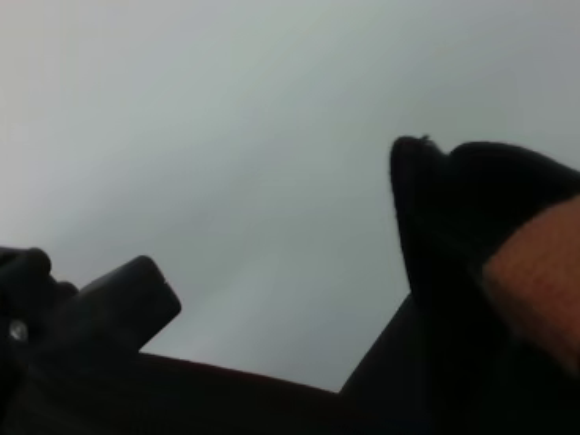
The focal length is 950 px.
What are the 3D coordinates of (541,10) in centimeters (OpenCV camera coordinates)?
(11.6, -9.5, 43.2)

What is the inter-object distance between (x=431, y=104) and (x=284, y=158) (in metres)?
0.07

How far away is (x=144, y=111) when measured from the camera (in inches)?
19.43

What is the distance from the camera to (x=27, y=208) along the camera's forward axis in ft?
1.62

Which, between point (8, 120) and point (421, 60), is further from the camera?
point (8, 120)

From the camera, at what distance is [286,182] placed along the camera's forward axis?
1.445ft

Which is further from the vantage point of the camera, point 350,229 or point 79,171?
point 79,171

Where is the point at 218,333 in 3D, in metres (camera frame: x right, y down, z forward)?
(-0.031, 0.050, 0.418)

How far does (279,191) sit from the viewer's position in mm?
440

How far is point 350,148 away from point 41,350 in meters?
0.26

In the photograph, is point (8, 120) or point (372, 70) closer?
point (372, 70)

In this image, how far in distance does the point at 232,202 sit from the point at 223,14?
0.12m

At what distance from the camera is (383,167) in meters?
0.42

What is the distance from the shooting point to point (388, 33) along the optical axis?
0.46m

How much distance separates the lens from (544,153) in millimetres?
400

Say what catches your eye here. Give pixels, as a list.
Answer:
- taut strip (254,412)
- bag (536,434)

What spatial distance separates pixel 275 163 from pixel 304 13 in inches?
3.43

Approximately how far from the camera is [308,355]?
0.40 m
